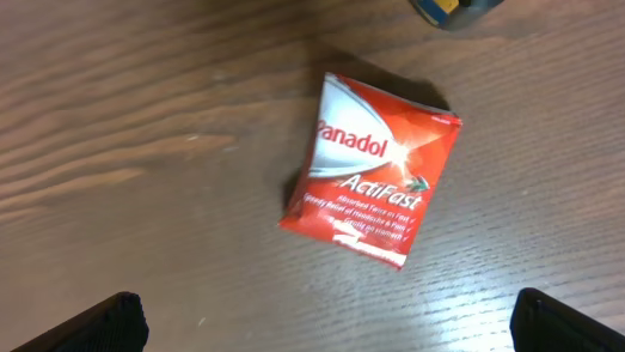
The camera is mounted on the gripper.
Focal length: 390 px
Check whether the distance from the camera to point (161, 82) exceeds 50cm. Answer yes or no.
No

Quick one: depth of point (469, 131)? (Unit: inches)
8.5in

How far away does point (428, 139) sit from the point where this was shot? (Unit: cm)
18.6cm

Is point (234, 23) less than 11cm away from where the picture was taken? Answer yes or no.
No

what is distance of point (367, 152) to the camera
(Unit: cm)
18.7cm

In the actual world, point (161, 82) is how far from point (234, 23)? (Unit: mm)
56mm

